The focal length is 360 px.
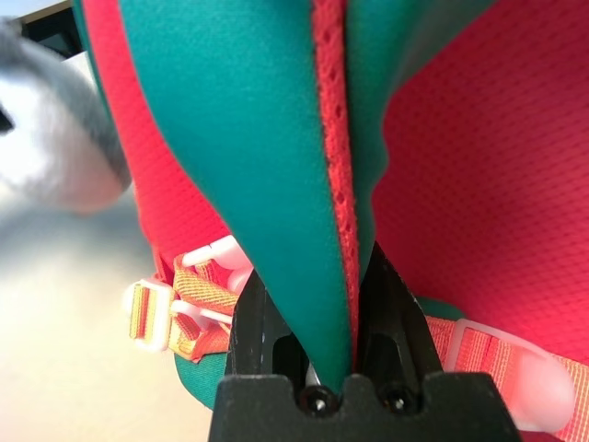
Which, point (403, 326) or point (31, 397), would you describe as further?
point (31, 397)

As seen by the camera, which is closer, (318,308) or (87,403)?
(318,308)

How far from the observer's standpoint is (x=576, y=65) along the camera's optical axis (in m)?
0.09

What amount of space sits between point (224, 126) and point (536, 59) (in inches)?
3.17

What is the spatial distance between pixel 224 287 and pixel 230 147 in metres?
0.08

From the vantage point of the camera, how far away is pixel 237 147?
0.06 metres

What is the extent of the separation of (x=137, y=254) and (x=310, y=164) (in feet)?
0.89

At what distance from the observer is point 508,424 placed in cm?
5.9

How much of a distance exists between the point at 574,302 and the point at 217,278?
0.12 metres

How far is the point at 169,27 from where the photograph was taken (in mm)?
55

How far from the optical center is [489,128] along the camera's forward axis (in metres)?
0.10

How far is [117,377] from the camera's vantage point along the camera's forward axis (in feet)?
0.74

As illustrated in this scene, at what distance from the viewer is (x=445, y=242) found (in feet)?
0.41

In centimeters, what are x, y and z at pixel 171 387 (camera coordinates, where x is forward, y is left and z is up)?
(21.7, 7.0, -10.1)

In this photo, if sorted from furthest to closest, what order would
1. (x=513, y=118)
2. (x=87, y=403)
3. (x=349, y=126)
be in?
(x=87, y=403) → (x=513, y=118) → (x=349, y=126)

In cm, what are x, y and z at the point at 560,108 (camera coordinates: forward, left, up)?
(9.1, -7.0, 2.9)

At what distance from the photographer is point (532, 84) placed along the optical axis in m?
0.09

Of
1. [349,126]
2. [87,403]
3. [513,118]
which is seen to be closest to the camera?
[349,126]

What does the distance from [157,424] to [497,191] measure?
8.18 inches

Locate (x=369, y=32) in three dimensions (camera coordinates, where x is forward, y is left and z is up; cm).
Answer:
(5.4, -1.2, 2.8)

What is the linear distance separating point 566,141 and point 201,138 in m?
0.09

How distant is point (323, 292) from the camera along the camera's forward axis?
0.07 meters

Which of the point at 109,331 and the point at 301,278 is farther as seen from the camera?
the point at 109,331
